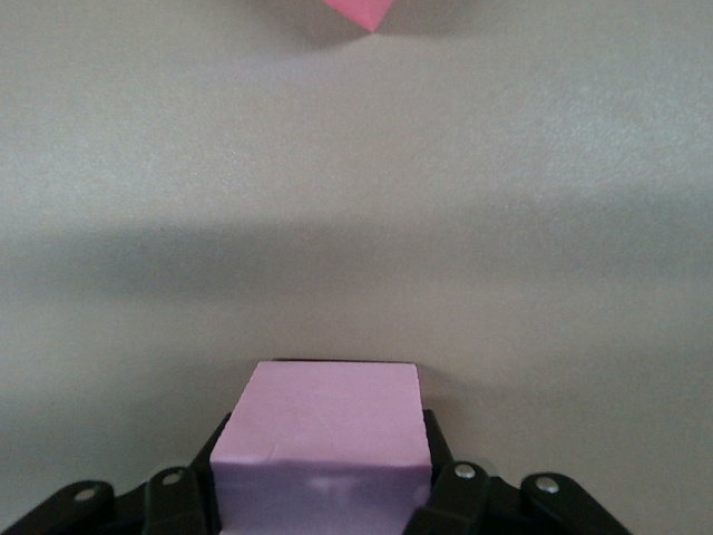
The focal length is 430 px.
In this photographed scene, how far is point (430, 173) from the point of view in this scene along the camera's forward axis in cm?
15.7

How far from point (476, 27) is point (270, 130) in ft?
0.268

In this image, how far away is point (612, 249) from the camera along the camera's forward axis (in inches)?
6.13

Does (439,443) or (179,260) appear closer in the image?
(439,443)

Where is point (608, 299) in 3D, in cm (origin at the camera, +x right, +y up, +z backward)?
(9.2, -1.1, -15.8)

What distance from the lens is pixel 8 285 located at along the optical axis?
7.21 inches

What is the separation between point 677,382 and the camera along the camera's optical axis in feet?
0.525

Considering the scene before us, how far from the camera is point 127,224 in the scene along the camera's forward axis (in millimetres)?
173

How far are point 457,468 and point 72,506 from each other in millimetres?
93

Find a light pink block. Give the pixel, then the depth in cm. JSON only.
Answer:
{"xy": [321, 428], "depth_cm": 12.1}

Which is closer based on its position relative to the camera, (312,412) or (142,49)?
(312,412)

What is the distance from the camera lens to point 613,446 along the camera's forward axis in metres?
0.166

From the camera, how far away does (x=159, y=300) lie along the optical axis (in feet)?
0.579

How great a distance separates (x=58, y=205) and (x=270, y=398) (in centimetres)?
12.3

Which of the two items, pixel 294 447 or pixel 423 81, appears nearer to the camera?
pixel 294 447

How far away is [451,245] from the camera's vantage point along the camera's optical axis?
0.161 m

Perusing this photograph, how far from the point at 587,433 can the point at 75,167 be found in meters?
0.229

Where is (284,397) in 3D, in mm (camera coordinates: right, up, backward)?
(-24, -41, -136)
